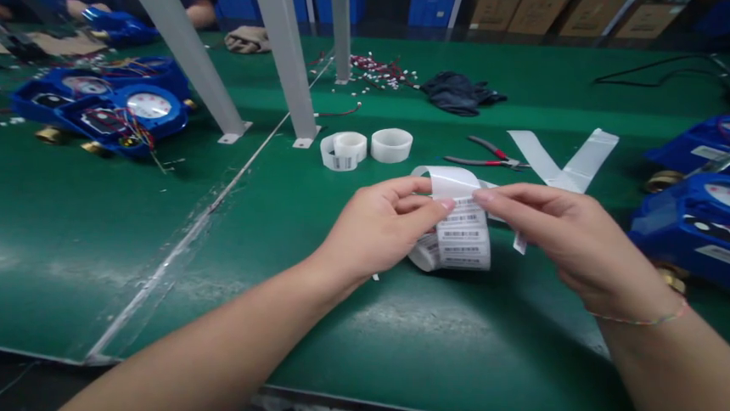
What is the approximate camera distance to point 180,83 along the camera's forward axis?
0.479m

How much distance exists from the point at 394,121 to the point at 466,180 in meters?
0.359

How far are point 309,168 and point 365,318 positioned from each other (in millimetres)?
295

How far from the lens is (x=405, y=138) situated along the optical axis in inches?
16.43

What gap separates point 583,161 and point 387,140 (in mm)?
335

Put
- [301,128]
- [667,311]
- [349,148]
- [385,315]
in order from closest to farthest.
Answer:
[667,311] < [385,315] < [349,148] < [301,128]

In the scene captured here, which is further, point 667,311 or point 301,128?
point 301,128

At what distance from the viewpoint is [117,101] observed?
389 mm

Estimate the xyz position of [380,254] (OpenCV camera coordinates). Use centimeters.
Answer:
(1.1, 4.5, 18.7)

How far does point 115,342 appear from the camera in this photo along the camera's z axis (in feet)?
0.832

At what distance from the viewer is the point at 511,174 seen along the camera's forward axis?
16.48 inches

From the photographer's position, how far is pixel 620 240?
0.622ft

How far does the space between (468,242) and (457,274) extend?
0.085 metres

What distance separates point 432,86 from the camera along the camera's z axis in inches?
23.15

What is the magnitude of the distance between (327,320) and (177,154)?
432 millimetres

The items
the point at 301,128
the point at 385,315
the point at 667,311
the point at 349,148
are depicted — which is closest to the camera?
the point at 667,311

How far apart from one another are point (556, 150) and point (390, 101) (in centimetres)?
35.3

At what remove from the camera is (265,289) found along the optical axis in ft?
0.641

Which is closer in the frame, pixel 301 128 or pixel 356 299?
pixel 356 299

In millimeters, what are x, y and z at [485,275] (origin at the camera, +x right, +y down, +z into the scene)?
(133, 102, 298)

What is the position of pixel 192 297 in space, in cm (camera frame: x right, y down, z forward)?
(-17.9, 12.6, 27.9)

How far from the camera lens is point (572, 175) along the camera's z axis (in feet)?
1.372
